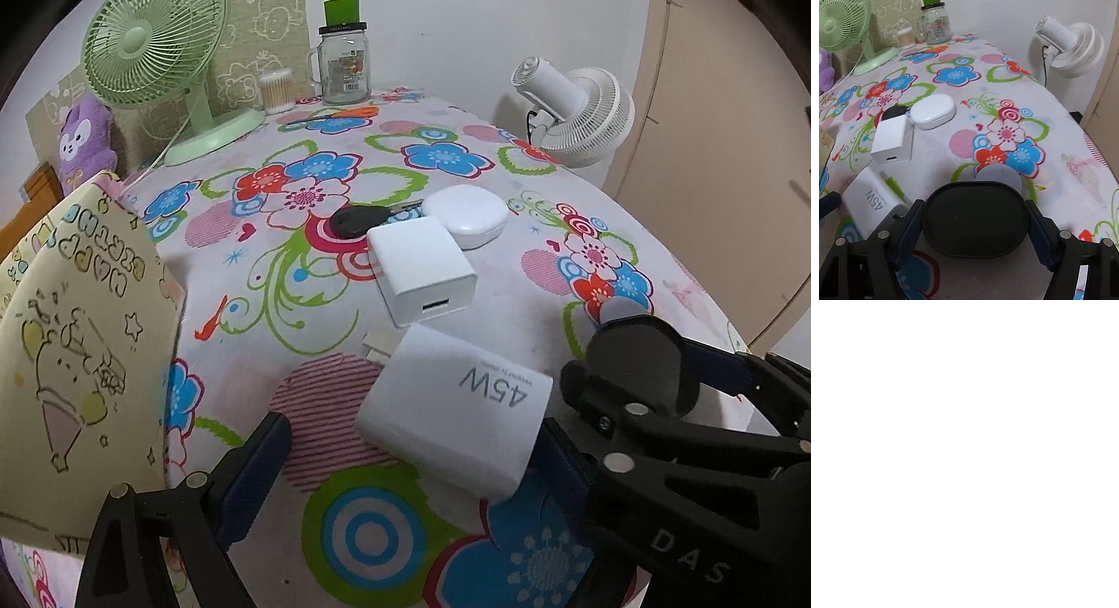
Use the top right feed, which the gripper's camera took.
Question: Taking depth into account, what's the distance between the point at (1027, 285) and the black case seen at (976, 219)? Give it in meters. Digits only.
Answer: 0.068

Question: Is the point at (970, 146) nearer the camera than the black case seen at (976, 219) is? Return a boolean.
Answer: False

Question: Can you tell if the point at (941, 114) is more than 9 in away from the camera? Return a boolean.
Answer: False

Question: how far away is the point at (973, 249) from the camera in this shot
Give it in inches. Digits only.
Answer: 3.4

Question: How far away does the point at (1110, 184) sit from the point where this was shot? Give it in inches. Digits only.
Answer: 4.5

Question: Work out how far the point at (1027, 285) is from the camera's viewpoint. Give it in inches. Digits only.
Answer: 3.1

